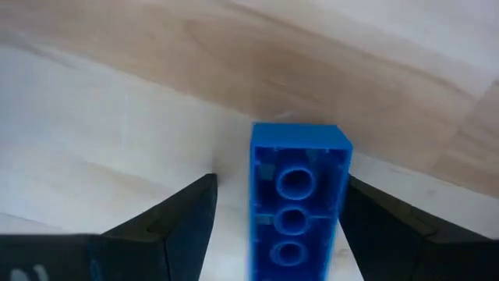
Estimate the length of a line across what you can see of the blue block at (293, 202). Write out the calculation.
Physical size ≈ 3.1 cm
Endpoints: (250, 201), (341, 204)
Apparent size = √((341 - 250)² + (204 - 201)²) = 91 px
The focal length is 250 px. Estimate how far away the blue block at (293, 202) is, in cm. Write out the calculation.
Distance from the camera = focal length · physical size / apparent size = 250 · 3.1 / 91 = 8.5 cm
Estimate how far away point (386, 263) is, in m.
0.072
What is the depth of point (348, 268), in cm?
13.5
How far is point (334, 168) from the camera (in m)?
0.084
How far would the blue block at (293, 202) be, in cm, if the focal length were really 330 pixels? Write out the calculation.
Distance from the camera = focal length · physical size / apparent size = 330 · 3.1 / 91 = 11.2 cm
